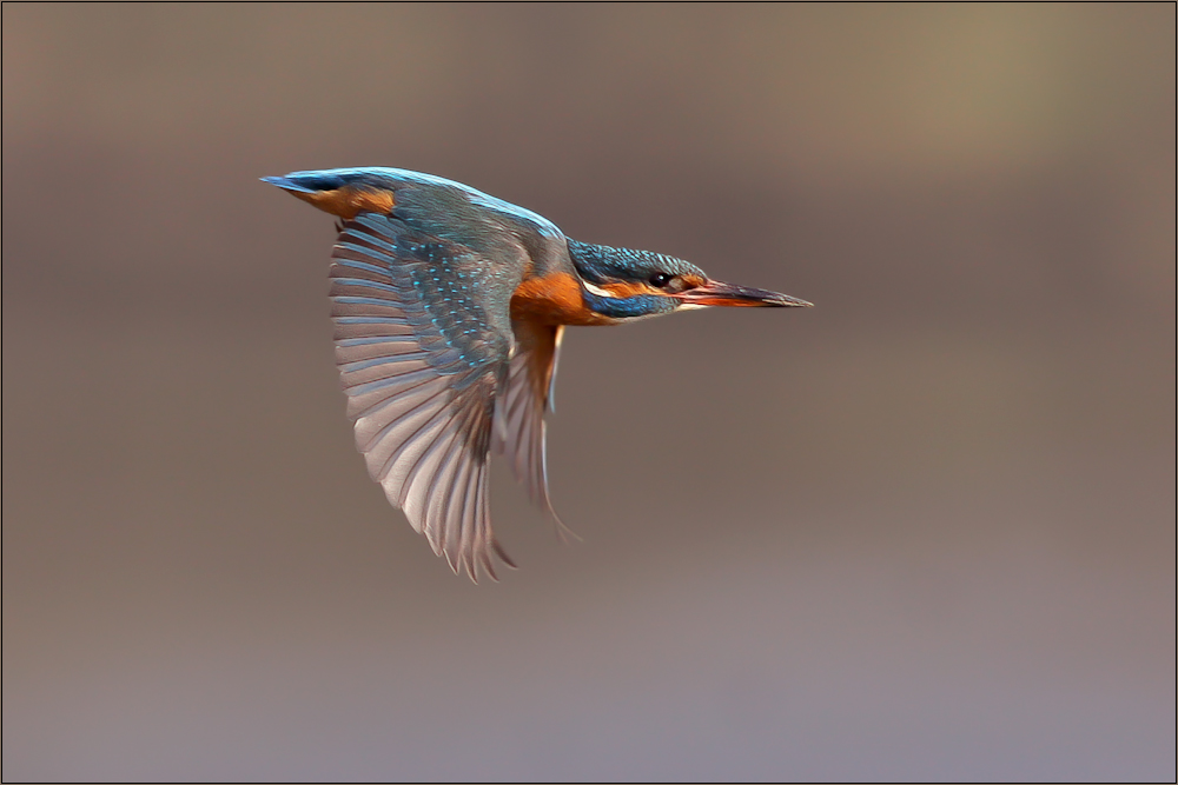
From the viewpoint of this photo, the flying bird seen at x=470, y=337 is 47.4 centimetres away.
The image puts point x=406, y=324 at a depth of 47.2 centimetres.
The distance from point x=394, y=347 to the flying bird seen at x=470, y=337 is 2.3 centimetres.
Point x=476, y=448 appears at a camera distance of 48.1 centimetres.
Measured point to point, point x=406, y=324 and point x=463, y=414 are 3.2 centimetres apart.
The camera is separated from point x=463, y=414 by 47.7 centimetres.
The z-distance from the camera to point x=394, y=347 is 47.0 centimetres.
